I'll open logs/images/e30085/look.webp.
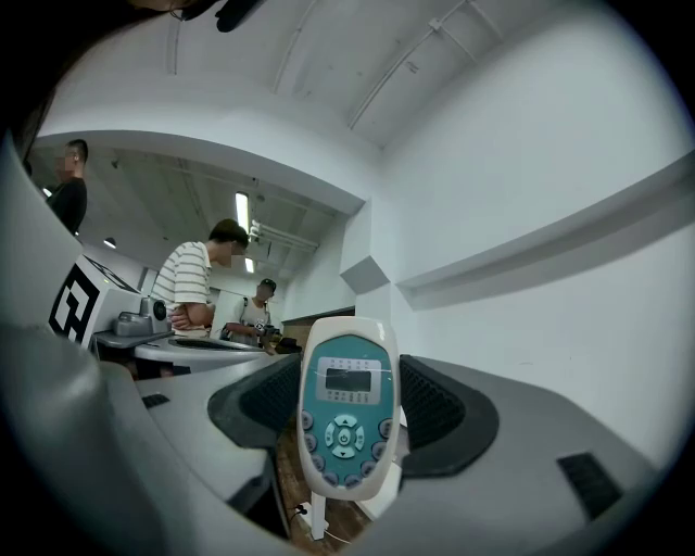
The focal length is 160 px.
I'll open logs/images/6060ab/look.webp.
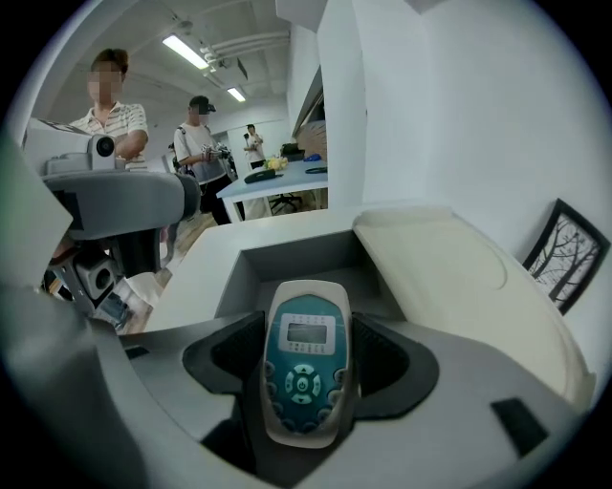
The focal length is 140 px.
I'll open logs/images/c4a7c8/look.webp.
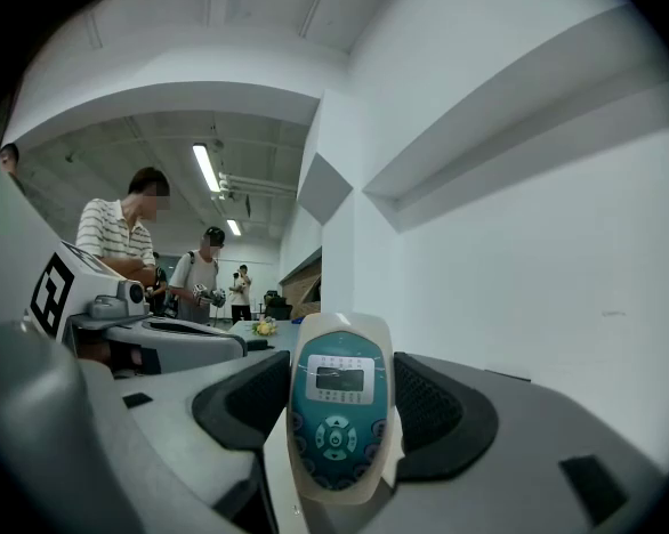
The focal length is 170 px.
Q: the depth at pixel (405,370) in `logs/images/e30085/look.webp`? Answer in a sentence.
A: Pixel (405,370) in `logs/images/e30085/look.webp` appears at a camera distance of 80mm.
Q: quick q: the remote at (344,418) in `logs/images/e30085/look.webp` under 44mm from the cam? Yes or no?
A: no
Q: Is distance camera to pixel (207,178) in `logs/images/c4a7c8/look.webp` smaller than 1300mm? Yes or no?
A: no
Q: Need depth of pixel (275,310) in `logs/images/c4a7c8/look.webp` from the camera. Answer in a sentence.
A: Seen from the camera, pixel (275,310) in `logs/images/c4a7c8/look.webp` lies at a depth of 2595mm.
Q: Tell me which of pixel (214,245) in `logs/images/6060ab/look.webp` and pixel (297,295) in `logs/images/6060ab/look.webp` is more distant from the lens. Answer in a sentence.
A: Of pixel (214,245) in `logs/images/6060ab/look.webp` and pixel (297,295) in `logs/images/6060ab/look.webp`, the one farther from the camera is pixel (214,245) in `logs/images/6060ab/look.webp`.
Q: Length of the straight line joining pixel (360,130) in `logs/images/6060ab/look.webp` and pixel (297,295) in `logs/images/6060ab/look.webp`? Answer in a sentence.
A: The actual distance between pixel (360,130) in `logs/images/6060ab/look.webp` and pixel (297,295) in `logs/images/6060ab/look.webp` is close to 369mm.
